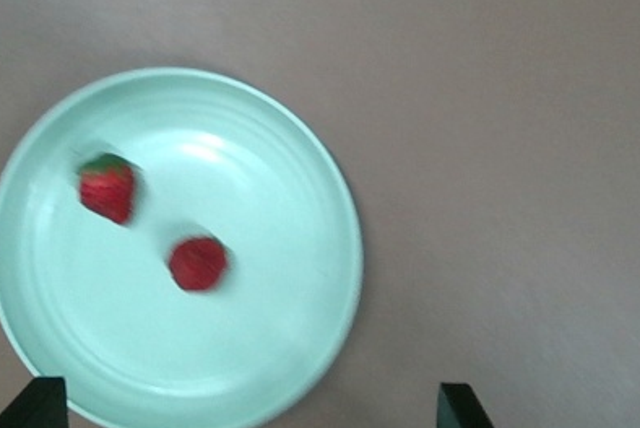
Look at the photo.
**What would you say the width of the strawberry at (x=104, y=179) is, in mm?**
28 millimeters

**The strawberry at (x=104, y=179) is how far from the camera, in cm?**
32.7 centimeters

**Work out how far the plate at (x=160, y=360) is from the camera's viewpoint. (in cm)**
35.5 centimeters

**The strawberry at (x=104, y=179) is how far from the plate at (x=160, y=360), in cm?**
10.8 centimeters

